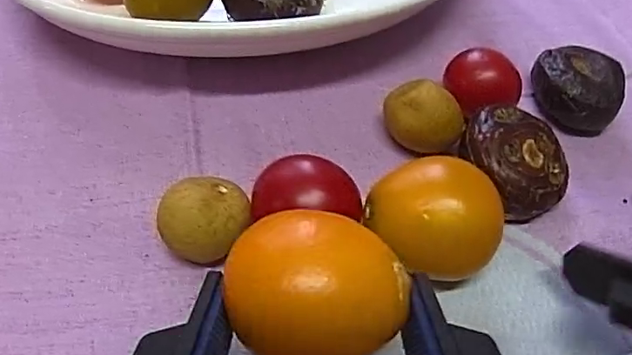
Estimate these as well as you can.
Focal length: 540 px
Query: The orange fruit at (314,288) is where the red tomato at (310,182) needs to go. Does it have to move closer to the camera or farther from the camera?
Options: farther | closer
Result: closer
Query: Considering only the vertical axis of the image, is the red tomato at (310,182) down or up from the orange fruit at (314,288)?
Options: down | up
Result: up
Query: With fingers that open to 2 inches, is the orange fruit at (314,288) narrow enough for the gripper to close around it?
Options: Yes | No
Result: Yes
